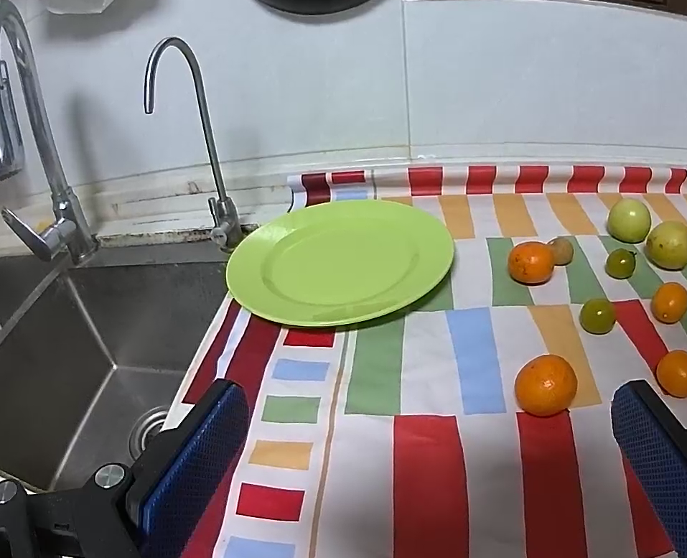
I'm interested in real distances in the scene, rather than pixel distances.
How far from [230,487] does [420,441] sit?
12.5 centimetres

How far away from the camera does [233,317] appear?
1.292 ft

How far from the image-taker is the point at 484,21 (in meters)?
0.43

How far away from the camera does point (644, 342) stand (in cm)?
28.7

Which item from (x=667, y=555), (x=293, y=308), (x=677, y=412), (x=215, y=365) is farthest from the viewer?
(x=293, y=308)

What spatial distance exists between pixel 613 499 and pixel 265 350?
27.3 centimetres

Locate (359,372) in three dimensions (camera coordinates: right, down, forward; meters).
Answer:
(0.010, 0.068, 0.319)

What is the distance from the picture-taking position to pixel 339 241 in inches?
18.41

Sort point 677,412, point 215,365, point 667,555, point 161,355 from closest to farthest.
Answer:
1. point 667,555
2. point 677,412
3. point 215,365
4. point 161,355

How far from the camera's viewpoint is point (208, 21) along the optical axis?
0.47 metres

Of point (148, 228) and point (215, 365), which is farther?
point (148, 228)

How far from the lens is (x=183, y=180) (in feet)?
1.97

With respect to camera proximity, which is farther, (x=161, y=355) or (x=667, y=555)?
(x=161, y=355)

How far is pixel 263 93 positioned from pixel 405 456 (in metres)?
0.46

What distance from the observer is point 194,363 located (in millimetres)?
355

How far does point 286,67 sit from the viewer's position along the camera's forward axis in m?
0.50

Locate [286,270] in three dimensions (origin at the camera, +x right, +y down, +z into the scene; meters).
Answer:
(-0.057, -0.008, 0.438)

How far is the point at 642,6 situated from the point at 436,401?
22.72 inches

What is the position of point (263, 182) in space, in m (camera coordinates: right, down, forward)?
(-0.110, -0.128, 0.579)

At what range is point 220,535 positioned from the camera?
0.23 meters

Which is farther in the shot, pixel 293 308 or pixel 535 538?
pixel 293 308

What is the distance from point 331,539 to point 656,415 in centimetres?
19.7

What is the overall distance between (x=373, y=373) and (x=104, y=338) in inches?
20.87
